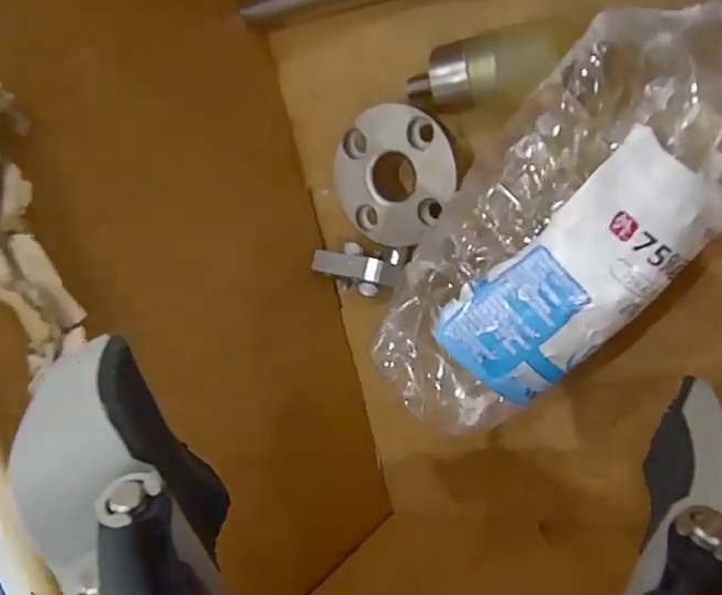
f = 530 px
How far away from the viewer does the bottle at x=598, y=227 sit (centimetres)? 14.9
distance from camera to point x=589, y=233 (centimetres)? 15.0
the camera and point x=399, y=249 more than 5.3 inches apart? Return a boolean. true
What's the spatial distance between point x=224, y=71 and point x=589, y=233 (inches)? 6.7
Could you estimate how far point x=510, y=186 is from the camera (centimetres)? 17.3
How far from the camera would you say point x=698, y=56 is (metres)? 0.143
